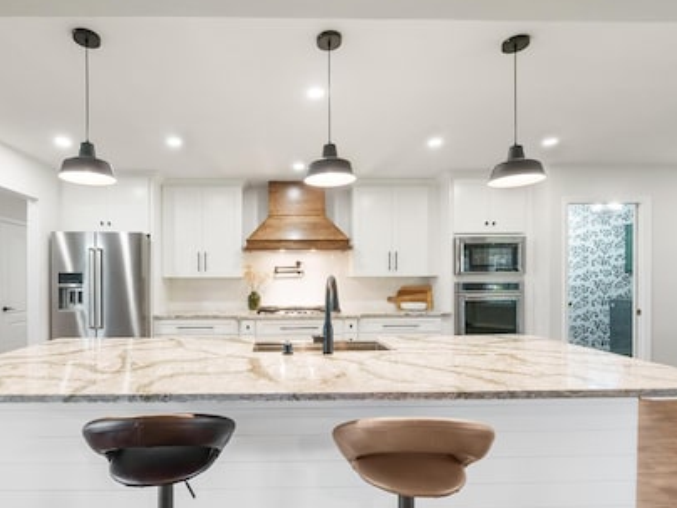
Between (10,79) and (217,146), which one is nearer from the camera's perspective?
(10,79)

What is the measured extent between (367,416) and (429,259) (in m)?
3.19

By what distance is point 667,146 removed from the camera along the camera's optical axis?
4.19m

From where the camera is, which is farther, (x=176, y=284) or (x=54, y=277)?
(x=176, y=284)

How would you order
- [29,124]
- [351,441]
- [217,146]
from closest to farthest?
[351,441], [29,124], [217,146]

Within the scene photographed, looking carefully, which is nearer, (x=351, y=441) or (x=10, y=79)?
(x=351, y=441)

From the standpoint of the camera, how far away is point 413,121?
3294mm

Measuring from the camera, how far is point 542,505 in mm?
1970

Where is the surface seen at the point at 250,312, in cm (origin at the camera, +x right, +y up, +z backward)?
(-99, -65, -466)

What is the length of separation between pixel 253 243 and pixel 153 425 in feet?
10.9

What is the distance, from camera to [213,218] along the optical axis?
463cm

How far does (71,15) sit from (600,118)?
340 centimetres

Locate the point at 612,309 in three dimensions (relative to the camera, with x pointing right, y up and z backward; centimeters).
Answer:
(363, -77, -626)

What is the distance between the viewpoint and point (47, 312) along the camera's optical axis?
12.7 ft

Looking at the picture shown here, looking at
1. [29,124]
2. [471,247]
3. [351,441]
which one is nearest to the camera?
[351,441]

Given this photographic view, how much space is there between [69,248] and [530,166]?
392 cm

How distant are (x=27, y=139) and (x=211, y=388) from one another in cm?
313

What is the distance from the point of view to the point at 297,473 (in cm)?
181

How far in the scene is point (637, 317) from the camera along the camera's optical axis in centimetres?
475

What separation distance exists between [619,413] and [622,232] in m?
5.40

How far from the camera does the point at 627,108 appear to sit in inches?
128

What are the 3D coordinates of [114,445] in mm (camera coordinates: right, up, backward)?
(-706, -601, -1260)

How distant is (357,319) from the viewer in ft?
14.6
